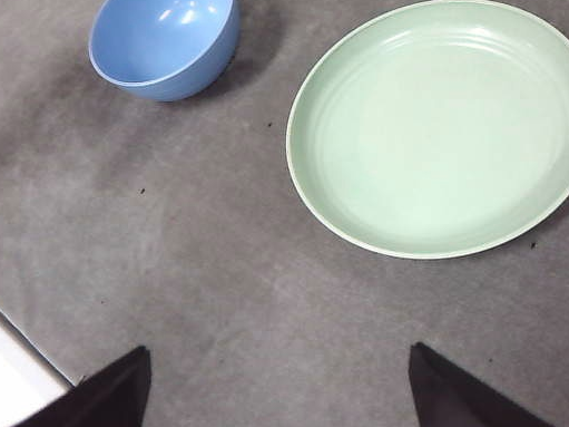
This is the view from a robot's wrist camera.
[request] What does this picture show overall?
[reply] A wrist or gripper camera looks down at tableware on a grey-brown surface, with two dark gripper fingers at the bottom edge.
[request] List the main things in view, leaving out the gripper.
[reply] Blue bowl, pale green plate, grey-brown surface
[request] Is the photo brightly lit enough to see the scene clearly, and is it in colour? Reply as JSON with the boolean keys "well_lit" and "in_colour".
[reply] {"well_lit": true, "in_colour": true}
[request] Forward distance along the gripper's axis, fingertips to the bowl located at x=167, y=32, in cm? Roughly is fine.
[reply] 42cm.
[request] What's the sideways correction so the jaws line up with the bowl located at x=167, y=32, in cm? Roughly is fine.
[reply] Left by 11cm.
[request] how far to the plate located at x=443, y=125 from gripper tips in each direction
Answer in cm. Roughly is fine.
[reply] Right by 12cm, up by 2cm and forward by 26cm.
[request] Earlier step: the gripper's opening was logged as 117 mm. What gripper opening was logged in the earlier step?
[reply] The logged gripper opening was 117 mm.
